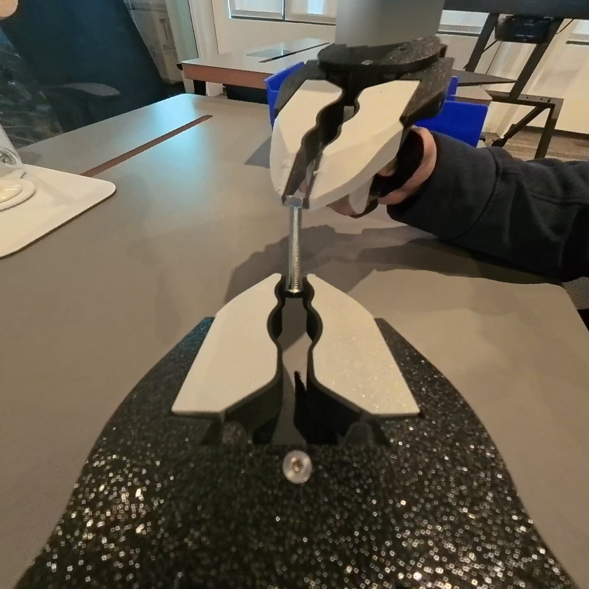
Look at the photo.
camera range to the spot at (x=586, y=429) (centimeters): 15.8
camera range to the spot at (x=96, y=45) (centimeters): 85.7
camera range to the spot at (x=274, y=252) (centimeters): 25.9
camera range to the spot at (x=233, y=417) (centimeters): 6.4
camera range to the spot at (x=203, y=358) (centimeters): 7.8
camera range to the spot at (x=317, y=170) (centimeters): 10.6
